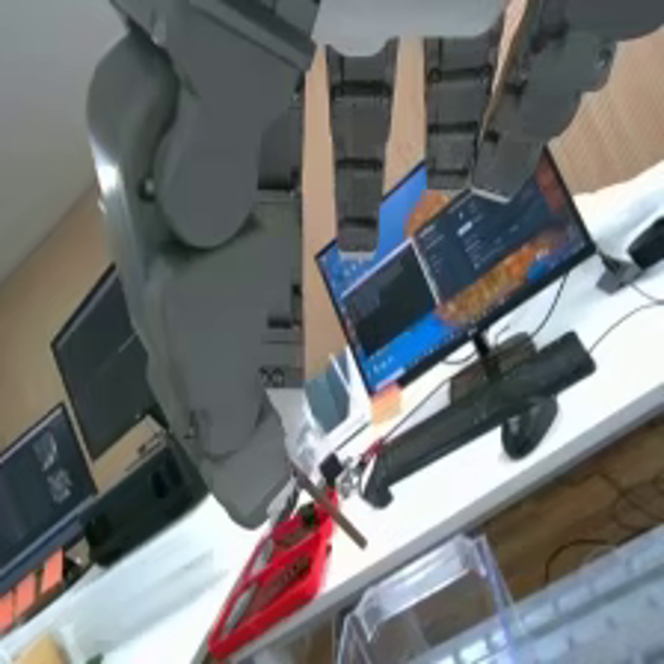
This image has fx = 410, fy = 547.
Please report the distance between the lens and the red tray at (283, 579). 0.70 m
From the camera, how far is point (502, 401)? 0.72 m
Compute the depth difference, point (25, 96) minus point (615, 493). 0.72 m
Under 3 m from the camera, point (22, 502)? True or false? true
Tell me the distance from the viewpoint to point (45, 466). 1.28 m
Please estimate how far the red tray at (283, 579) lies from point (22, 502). 1.09 m
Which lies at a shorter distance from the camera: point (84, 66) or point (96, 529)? point (96, 529)
